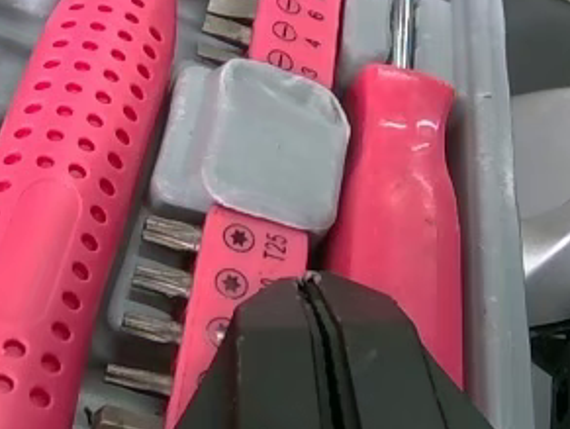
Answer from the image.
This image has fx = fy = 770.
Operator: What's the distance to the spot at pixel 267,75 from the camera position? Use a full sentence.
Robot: The spot at pixel 267,75 is at a depth of 13.3 cm.
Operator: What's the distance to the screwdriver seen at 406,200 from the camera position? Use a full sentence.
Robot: The screwdriver seen at 406,200 is at a depth of 12.7 cm.
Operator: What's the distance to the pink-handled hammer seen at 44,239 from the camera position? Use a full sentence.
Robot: The pink-handled hammer seen at 44,239 is at a depth of 10.1 cm.
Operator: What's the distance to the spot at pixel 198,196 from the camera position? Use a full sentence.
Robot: The spot at pixel 198,196 is at a depth of 11.7 cm.
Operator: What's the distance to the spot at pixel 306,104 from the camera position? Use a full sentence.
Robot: The spot at pixel 306,104 is at a depth of 13.3 cm.
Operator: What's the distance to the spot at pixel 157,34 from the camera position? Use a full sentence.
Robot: The spot at pixel 157,34 is at a depth of 13.2 cm.
